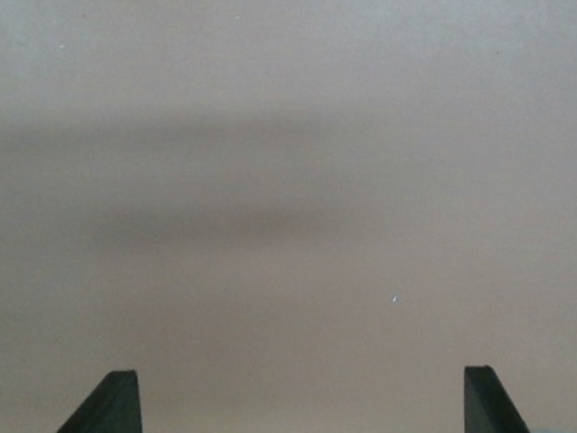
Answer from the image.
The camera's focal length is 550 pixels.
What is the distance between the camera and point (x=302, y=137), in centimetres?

Around 56.8cm.

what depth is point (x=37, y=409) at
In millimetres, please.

710mm, roughly.

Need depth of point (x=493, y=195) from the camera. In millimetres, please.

The camera is 562mm from point (x=493, y=195).

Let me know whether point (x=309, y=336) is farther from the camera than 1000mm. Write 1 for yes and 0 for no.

0

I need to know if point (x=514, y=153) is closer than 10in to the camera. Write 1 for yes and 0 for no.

0

